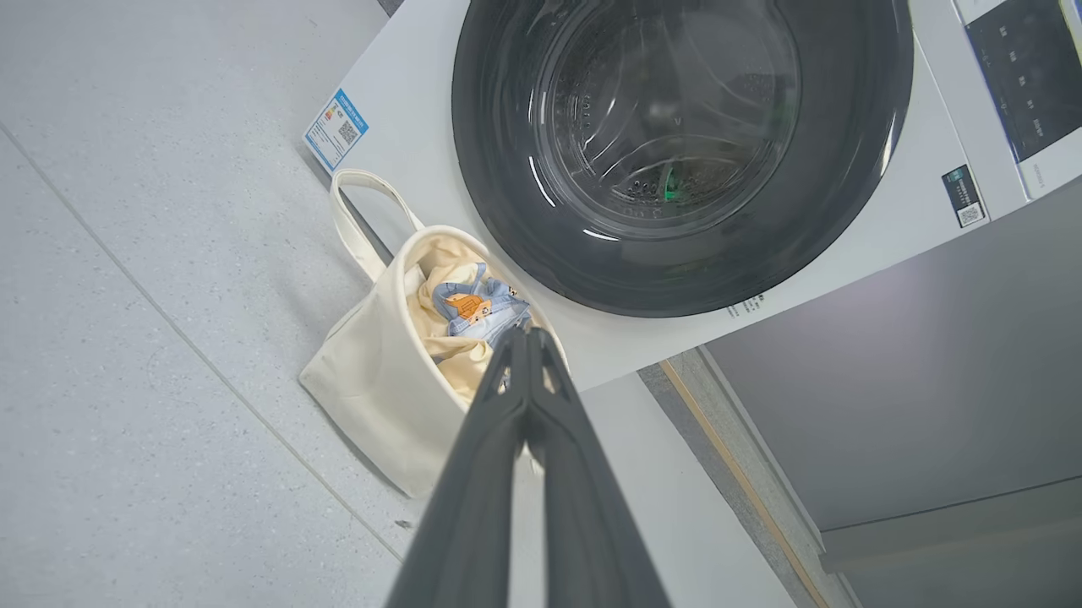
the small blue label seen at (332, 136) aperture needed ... 7.0 cm
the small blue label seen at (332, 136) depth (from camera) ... 63.3 cm
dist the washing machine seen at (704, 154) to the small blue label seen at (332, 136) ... 54.3 cm
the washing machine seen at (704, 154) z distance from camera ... 50.5 cm
